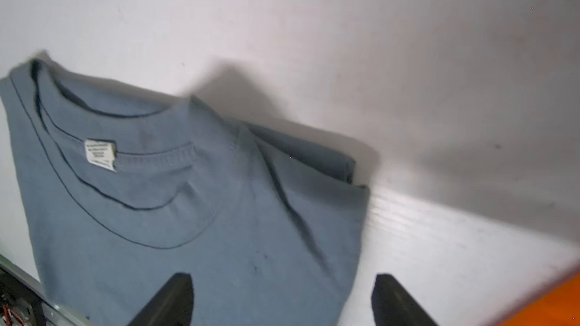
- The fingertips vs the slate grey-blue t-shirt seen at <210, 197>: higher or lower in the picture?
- lower
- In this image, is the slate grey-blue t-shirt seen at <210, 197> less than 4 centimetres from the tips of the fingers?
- no
